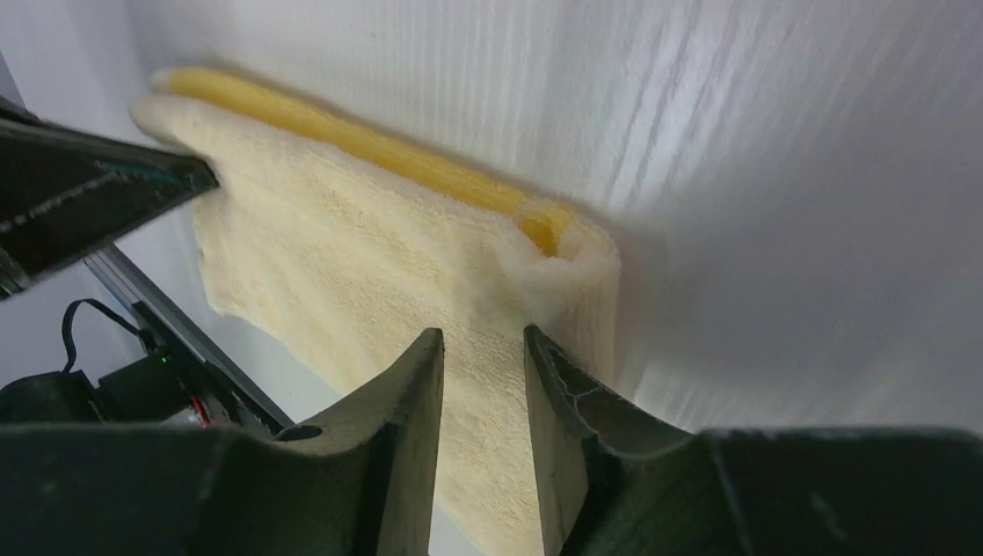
Query: Is the towel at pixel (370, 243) right of the gripper or left of it?
Result: left
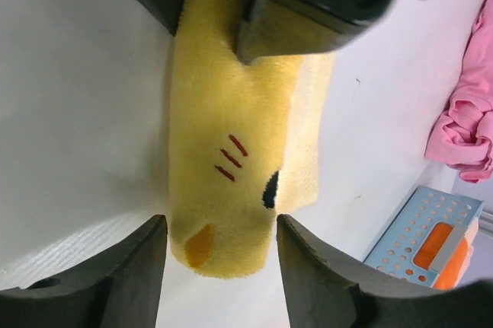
Query: Is the blue basket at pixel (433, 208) right of the gripper or left of it?
Result: right
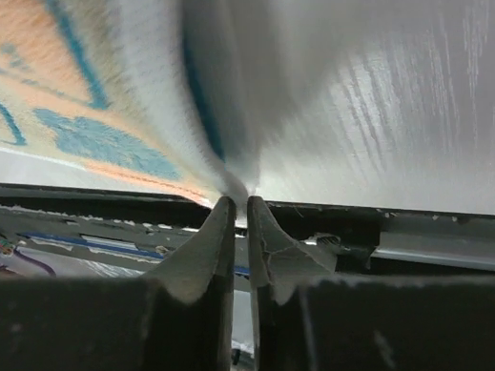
Query: Is the towel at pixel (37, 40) right of the gripper or left of it?
Result: left
